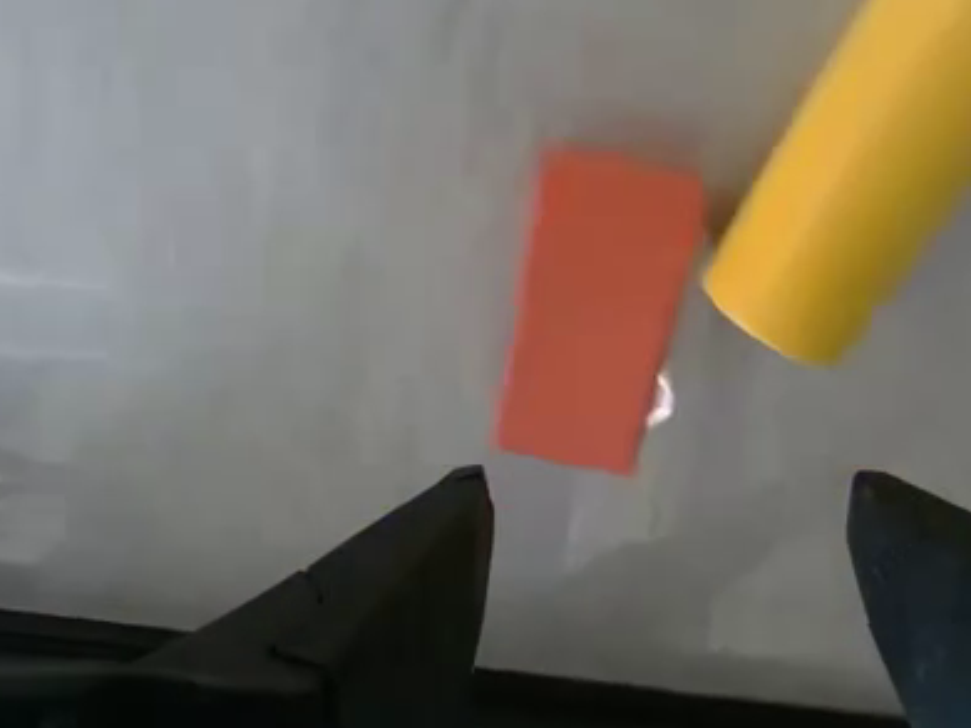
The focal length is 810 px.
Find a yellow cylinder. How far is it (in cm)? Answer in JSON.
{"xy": [944, 60], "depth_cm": 11.5}
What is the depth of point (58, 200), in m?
0.156
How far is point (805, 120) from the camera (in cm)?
12.8
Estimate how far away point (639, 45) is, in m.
0.142
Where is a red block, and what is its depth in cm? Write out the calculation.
Location: (619, 207)
Edge pixels: (520, 297), (674, 323)
Size in the image = √((674 - 520)² + (323 - 297)²) = 156 px
True size ≈ 2.8 cm
Depth = focal length × true size / size in the image = 810 × 2.8 / 156 = 14.5 cm
